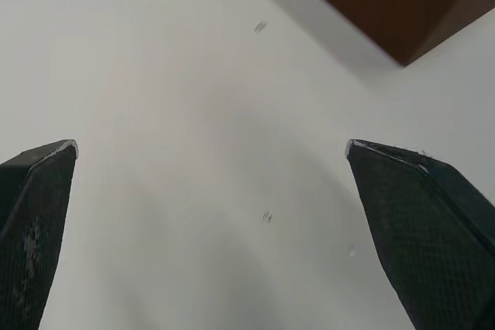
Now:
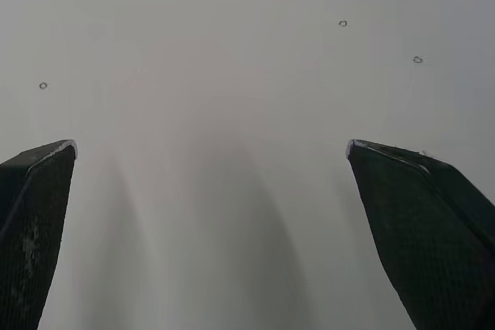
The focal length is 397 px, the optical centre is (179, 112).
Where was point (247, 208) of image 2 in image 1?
out of view
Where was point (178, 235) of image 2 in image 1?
out of view
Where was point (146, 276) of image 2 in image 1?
out of view
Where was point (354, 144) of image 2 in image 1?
on the gripper
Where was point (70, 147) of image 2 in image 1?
on the gripper
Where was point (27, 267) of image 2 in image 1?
on the gripper
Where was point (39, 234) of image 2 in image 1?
on the gripper
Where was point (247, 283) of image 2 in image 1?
out of view
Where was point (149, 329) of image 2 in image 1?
out of view
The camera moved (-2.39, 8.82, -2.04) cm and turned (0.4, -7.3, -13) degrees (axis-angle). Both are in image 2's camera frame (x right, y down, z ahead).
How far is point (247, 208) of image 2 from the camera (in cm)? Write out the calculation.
In image 1: out of view, so can't triangulate
Depth ≈ 13.3 cm
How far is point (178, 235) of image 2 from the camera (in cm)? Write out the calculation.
In image 1: out of view, so can't triangulate
Depth ≈ 13.2 cm
